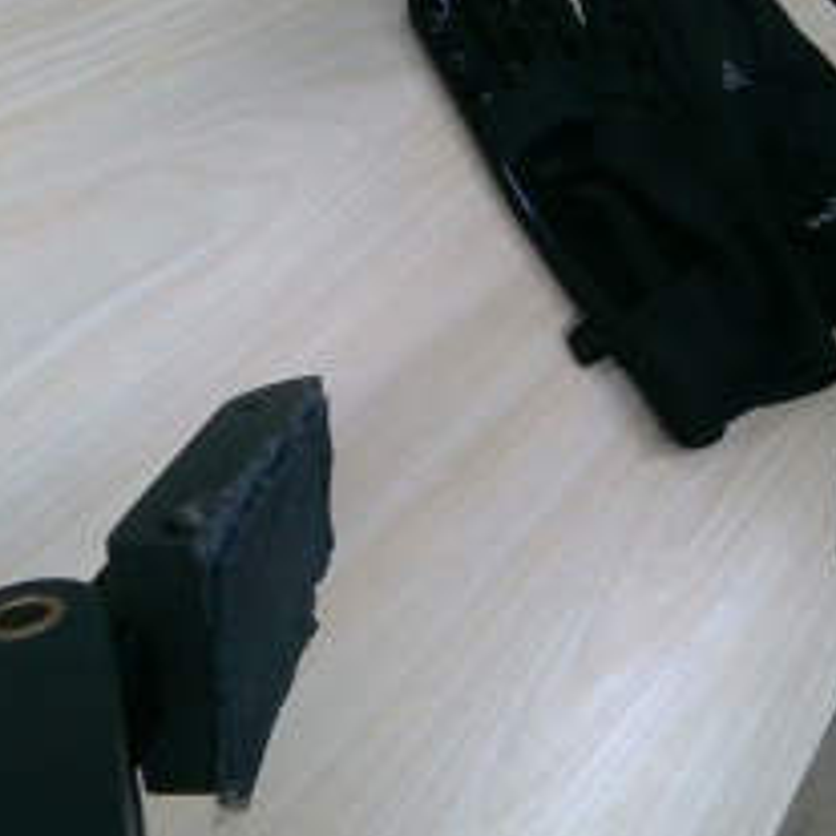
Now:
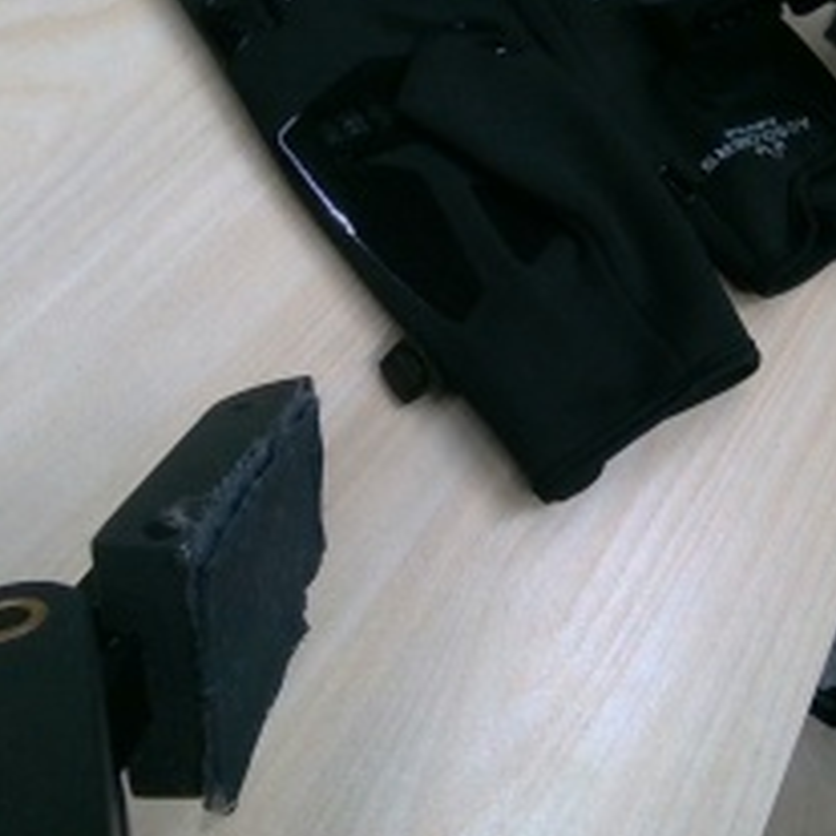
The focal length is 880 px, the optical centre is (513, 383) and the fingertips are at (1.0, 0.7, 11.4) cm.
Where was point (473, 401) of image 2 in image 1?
[632, 370]
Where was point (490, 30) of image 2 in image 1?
[656, 104]
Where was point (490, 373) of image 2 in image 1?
[647, 351]
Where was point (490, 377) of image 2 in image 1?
[647, 354]
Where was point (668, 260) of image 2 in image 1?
[780, 287]
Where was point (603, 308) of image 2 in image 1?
[731, 316]
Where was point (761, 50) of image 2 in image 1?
out of view
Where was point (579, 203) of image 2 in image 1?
[716, 238]
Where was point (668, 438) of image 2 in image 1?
[771, 420]
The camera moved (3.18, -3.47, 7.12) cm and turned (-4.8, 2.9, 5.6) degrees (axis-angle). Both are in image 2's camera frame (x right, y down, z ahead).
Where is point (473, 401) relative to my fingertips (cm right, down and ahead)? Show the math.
In image 1: (632, 370)
Lens distortion: small
Without the rotation = (632, 370) rotated by (4.8, -2.9, -5.6) degrees = (582, 287)
Parallax in y = 287 - 401 = -114 px
Pixels from centre = 287 - 383 = -96 px
Depth = (focal length * move down - pixels from centre * move ahead) / parallax = (880 * (-3.47) - (-96) * 7.12) / (-114) = (-3053.6 - (-683.52)) / (-114) = -2370.08 / (-114) = 20.8 cm
Right of the camera = (x - centre x) * depth / focal length = (473 - 513) * 20.8 / 880 = -0.9 cm
Down from the camera = (y - centre y) * depth / focal length = (401 - 383) * 20.8 / 880 = 0.4 cm
From the fingertips = (right, down, depth) - fingertips = (-0.9, 0.4, 20.8) - (1.0, 0.7, 11.4) = (-1.9, -0.3, 9.4) cm
Would the fingertips close on that exact spot? no
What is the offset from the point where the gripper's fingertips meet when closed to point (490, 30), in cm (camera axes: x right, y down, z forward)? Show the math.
In image 1: (656, 104)
Lens distortion: small
Without the rotation = (656, 104) rotated by (4.8, -2.9, -5.6) degrees = (582, 12)
Parallax in x = 582 - 490 = 92 px
Pixels from centre = 582 - 513 = 69 px
Depth = (focal length * move right - pixels from centre * move ahead) / parallax = (880 * 3.18 - 69 * 7.12) / 92 = (2798.4 - 491.28) / 92 = 2307.12 / 92 = 25.1 cm
Right of the camera = (x - centre x) * depth / focal length = (490 - 513) * 25.1 / 880 = -0.7 cm
Down from the camera = (y - centre y) * depth / focal length = (30 - 383) * 25.1 / 880 = -10.1 cm
From the fingertips = (right, down, depth) - fingertips = (-0.7, -10.1, 25.1) - (1.0, 0.7, 11.4) = (-1.7, -10.8, 13.7) cm
Would the fingertips close on that exact spot? no
